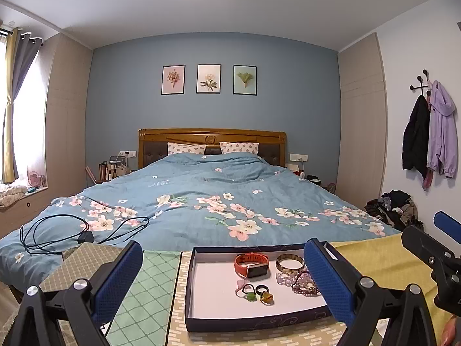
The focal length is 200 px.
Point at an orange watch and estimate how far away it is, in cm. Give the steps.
Location: (259, 269)
Edge pixels: (234, 266), (269, 263)
Size in pixels = √((269 - 234)² + (266 - 263)²) = 35 px
Physical size ≈ 6.3 cm
Depth = focal length × physical size / size in pixels = 200 × 6.3 / 35 = 36.0 cm
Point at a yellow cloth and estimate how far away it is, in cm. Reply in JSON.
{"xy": [384, 260], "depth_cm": 33.2}
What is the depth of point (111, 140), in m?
2.364
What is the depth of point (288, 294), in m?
0.284
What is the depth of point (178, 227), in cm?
63.0
